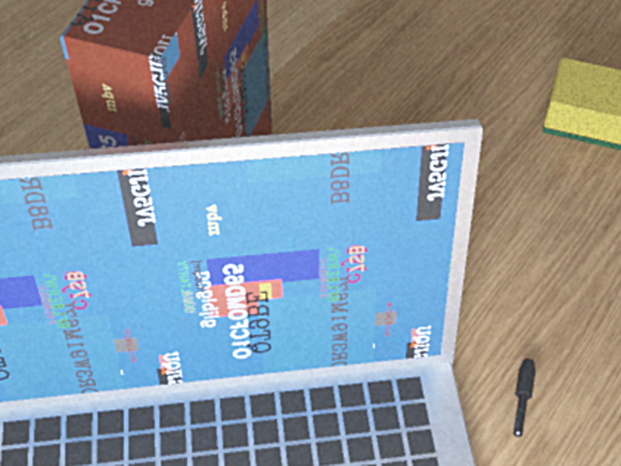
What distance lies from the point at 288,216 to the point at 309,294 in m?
0.063

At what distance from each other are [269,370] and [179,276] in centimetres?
10.2

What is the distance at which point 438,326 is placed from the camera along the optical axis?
23.78 inches

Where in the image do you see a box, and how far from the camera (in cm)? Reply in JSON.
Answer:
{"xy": [176, 36], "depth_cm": 51.0}

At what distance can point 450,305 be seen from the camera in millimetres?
593

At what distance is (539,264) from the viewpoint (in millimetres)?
694

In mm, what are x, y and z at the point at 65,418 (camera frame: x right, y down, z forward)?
(-153, 116, 605)

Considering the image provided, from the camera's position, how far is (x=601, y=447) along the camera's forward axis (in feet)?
1.983

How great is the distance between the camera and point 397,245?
55.3 centimetres

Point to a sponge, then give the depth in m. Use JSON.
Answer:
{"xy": [606, 106], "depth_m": 0.746}

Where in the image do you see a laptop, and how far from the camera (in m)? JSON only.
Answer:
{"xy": [207, 376], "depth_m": 0.610}

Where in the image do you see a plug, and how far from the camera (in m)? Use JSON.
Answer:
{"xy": [524, 394], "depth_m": 0.618}

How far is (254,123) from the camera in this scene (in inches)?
27.25

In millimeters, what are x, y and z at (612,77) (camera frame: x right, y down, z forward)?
(242, -125, 766)

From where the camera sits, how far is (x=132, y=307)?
561 millimetres

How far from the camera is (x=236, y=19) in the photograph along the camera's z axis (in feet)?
1.962
